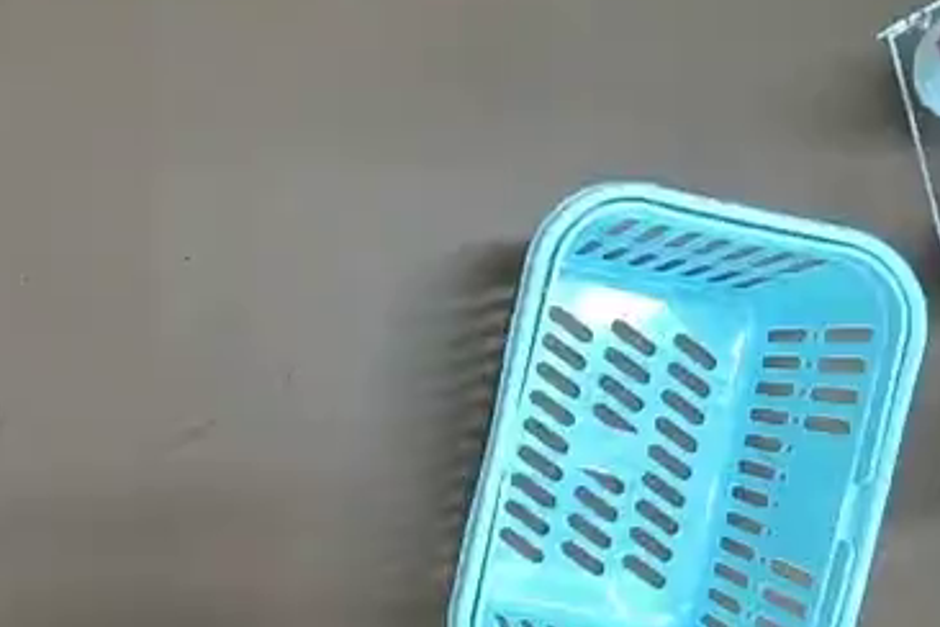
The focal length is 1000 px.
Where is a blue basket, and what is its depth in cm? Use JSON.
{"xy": [684, 468], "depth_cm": 63.9}
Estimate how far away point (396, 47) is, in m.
0.62
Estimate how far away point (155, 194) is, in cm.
62.4
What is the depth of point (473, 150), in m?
0.62
